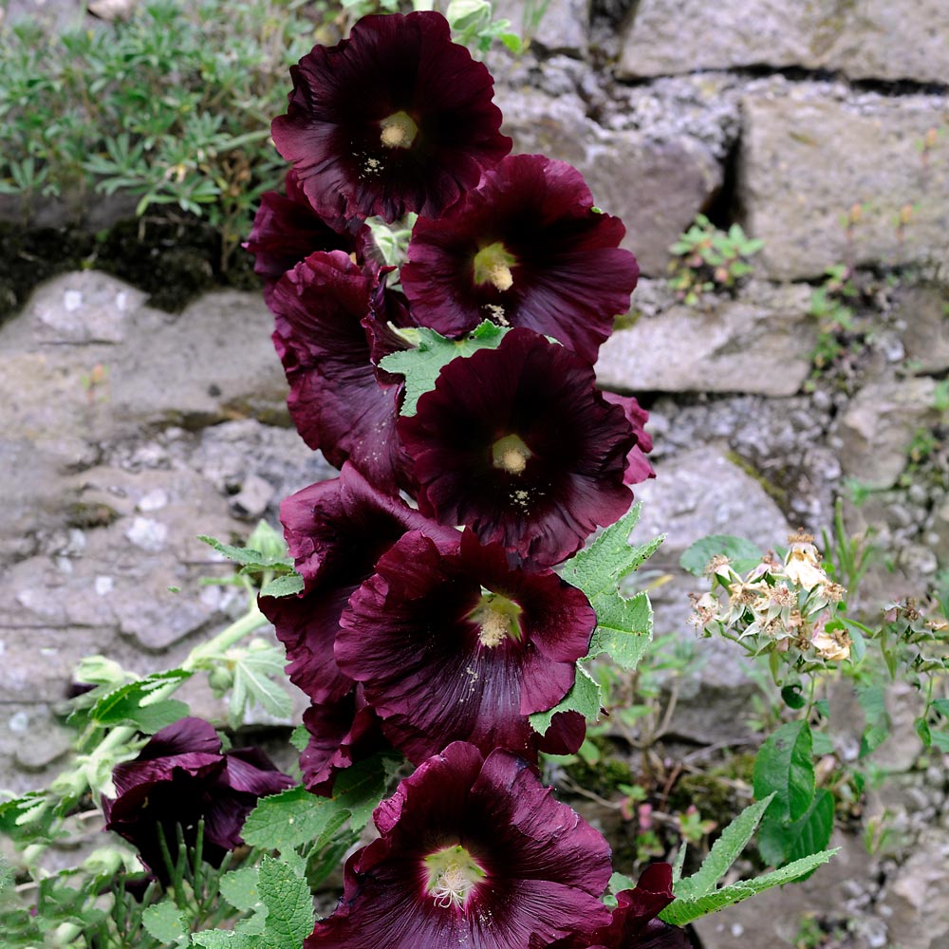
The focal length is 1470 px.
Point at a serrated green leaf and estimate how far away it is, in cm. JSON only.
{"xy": [740, 890], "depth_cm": 50.5}
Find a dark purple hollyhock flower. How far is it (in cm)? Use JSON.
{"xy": [462, 645], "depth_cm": 56.0}
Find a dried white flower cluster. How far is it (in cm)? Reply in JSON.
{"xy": [775, 604], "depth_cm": 58.9}
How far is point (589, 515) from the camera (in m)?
0.542
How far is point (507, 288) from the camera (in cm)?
58.9
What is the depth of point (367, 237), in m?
0.607
